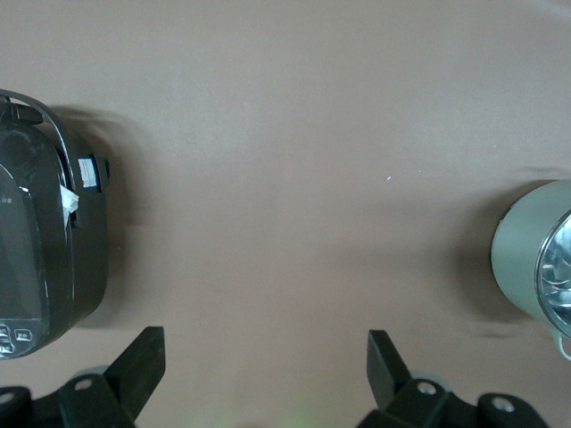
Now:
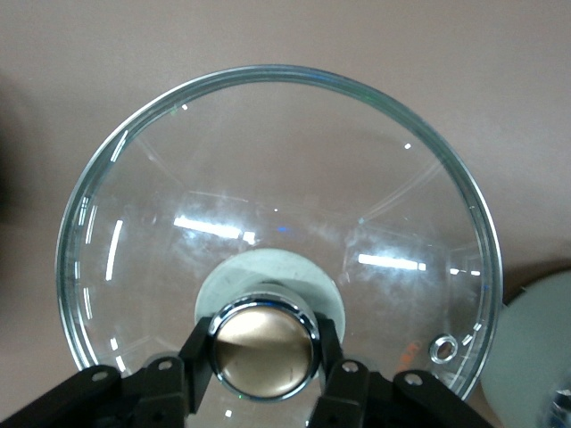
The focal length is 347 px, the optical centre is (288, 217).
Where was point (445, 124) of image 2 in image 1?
[433, 102]
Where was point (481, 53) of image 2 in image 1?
[447, 53]
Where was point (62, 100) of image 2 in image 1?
[171, 129]
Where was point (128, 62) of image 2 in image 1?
[215, 97]
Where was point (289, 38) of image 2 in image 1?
[320, 64]
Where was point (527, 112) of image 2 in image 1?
[485, 86]
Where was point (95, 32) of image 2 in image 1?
[191, 81]
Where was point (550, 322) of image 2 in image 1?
[528, 217]
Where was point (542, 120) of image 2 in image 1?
[495, 89]
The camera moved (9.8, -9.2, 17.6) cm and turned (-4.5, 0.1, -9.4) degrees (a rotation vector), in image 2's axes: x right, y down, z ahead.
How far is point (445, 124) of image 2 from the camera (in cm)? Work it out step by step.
In image 1: (433, 102)
Lens distortion: small
Corrected for the turn = (433, 102) rotated by (4.5, -0.1, 9.4) degrees = (456, 97)
Shift in y = 97 - 124 = -27 px
Pixels from centre = 97 - 217 = -120 px
Depth = (focal length × move down - pixels from centre × move ahead) / shift = (347 × (-9.2) - (-120) × 17.6) / (-27) = (-3192.4 - (-2112)) / (-27) = -1080.4 / (-27) = 40.0 cm
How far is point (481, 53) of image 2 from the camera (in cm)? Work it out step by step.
In image 1: (447, 53)
Lens distortion: small
Corrected for the turn = (447, 53) rotated by (4.5, -0.1, 9.4) degrees = (480, 48)
Shift in y = 48 - 53 = -5 px, too small to triangulate
Depth by eye ≈ 37.3 cm
